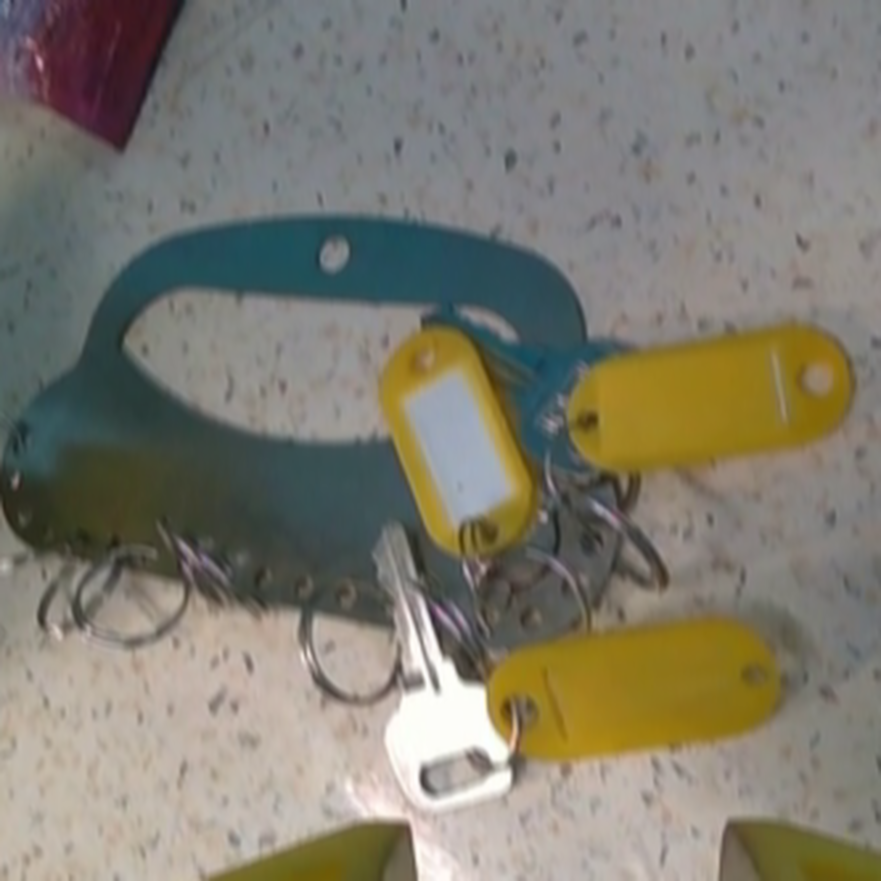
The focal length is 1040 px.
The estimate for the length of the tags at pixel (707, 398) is 49 mm.
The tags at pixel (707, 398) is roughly 21 mm across.
